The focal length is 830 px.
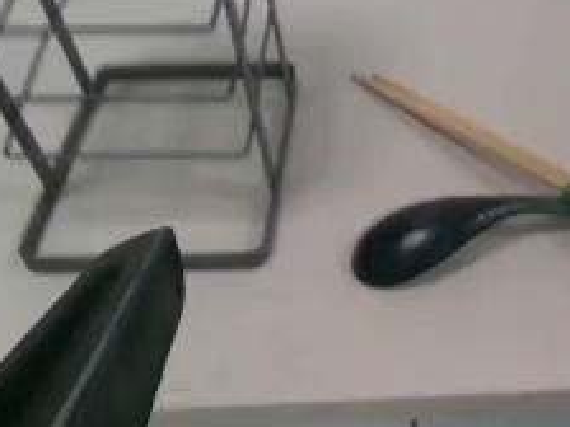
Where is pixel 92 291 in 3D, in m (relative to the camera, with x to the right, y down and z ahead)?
(-0.024, 0.010, 0.113)

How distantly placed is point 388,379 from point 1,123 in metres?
0.28

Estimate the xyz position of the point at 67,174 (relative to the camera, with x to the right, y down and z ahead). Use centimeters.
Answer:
(-10.8, -1.9, 45.0)

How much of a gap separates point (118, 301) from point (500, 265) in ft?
0.94

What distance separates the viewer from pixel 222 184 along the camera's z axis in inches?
16.86

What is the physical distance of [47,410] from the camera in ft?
0.31

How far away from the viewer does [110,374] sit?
0.10 meters

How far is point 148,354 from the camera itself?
4.59 inches

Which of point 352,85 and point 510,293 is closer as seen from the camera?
point 510,293

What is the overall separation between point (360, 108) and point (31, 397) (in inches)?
15.21

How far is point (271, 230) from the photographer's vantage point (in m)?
0.40

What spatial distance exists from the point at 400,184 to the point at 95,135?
0.549ft

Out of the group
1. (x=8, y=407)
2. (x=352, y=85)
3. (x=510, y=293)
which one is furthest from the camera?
(x=352, y=85)

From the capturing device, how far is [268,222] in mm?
398

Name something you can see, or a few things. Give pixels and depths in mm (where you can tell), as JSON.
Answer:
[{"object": "black spoon", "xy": [421, 237], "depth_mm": 360}, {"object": "dark wire dish rack", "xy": [131, 29]}]

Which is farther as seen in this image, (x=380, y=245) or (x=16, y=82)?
(x=16, y=82)

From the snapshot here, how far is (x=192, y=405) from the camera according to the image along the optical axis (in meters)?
0.34

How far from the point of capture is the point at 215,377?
1.140 feet
